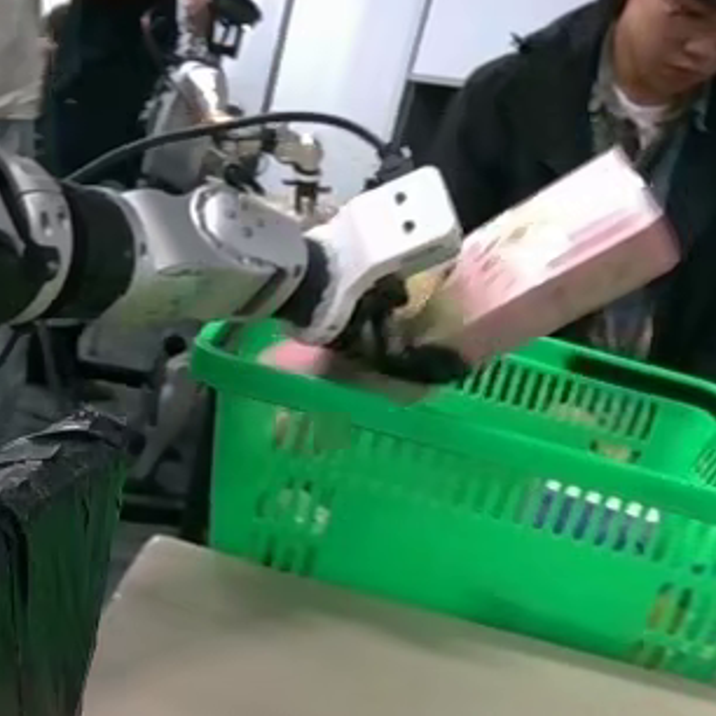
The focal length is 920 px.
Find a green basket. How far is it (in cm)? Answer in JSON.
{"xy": [537, 494], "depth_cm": 54.2}
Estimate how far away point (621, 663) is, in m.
0.554
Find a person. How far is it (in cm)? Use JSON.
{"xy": [705, 92], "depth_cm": 92.5}
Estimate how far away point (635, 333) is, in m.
0.976
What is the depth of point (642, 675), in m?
0.548
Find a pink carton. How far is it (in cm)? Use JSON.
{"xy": [551, 253], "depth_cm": 48.1}
